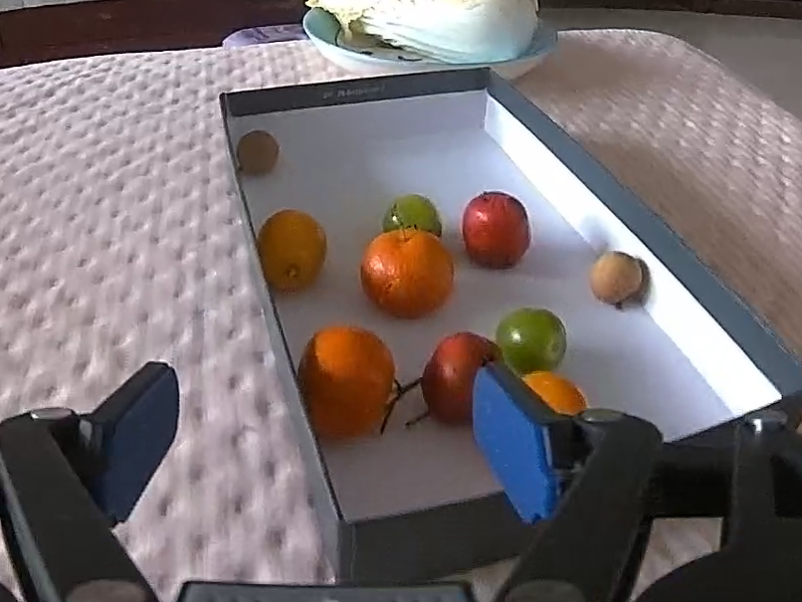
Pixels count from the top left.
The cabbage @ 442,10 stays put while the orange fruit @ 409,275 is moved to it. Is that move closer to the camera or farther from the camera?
farther
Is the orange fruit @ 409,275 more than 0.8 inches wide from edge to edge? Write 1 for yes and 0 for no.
1
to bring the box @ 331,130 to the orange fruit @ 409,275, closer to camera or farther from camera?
closer
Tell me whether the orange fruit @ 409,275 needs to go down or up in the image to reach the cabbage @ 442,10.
up
